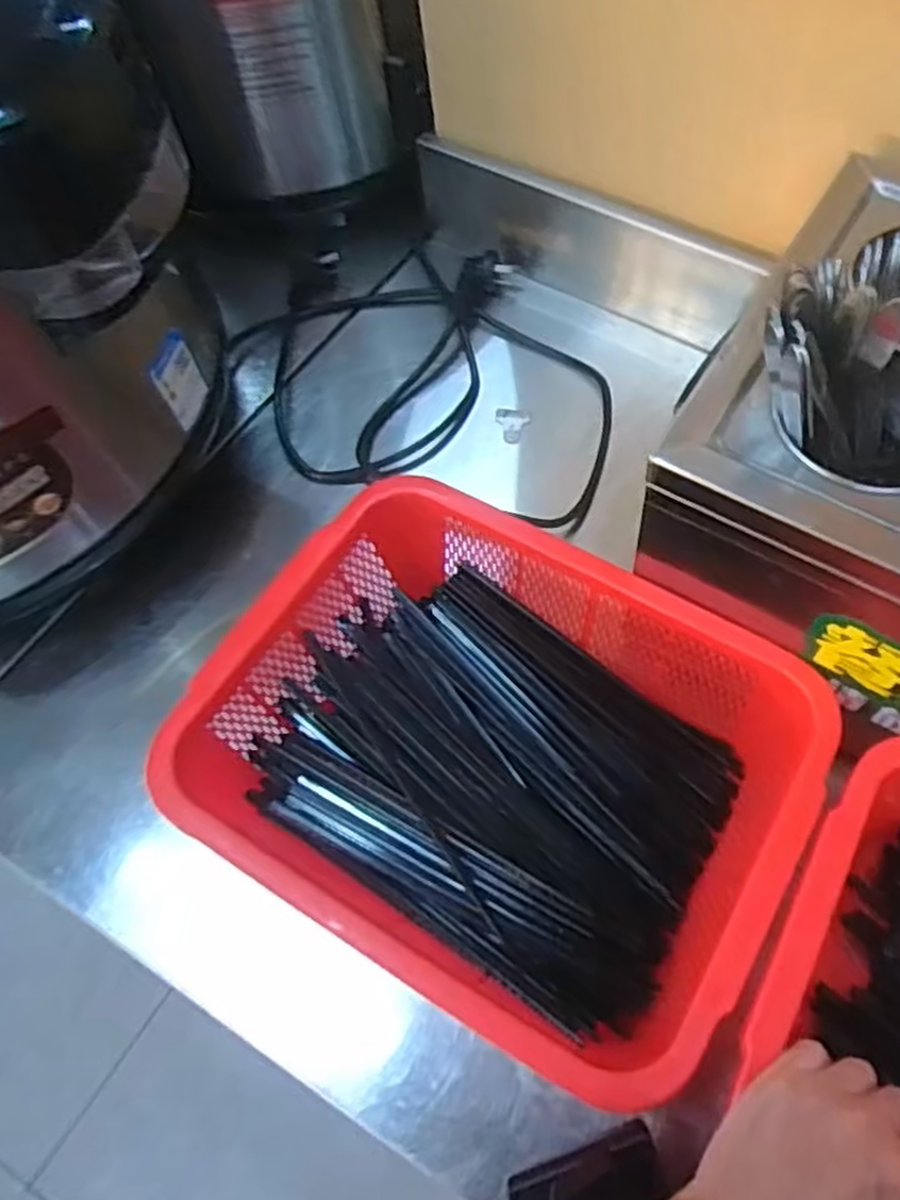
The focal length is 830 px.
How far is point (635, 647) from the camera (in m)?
0.469
